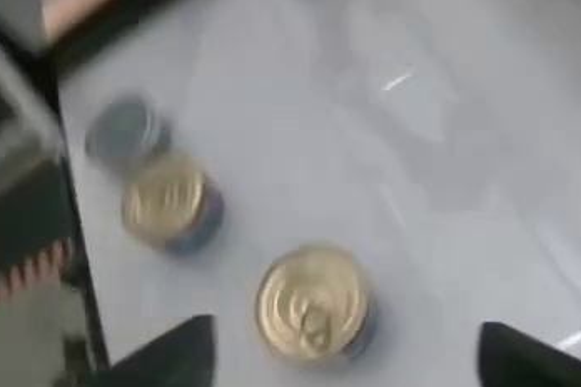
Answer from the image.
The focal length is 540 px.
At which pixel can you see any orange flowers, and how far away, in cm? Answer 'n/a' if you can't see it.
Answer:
n/a
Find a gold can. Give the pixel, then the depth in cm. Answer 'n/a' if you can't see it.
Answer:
313,304, 39.2 centimetres
